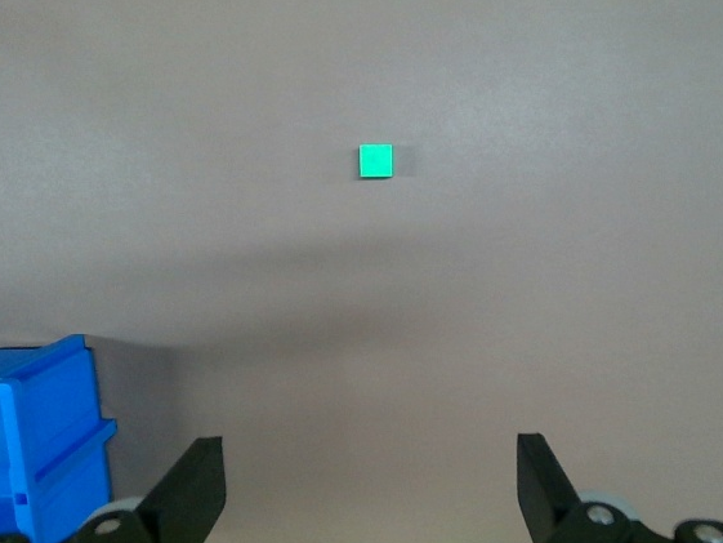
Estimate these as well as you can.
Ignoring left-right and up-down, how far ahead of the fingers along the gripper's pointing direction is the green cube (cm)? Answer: 40.9 centimetres
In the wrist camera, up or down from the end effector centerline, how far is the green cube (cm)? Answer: 13.1 centimetres up
